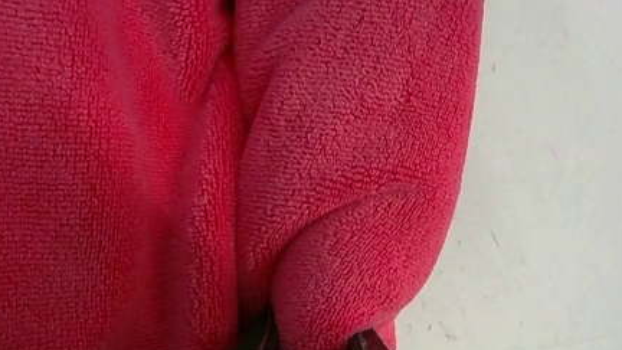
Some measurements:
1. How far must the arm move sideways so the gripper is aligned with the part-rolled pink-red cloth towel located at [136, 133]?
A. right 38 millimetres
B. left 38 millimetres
B. left 38 millimetres
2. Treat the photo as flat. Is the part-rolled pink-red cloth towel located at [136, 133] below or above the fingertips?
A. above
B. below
A. above
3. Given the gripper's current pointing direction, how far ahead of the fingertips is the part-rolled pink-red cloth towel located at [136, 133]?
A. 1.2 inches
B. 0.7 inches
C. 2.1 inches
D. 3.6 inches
B. 0.7 inches
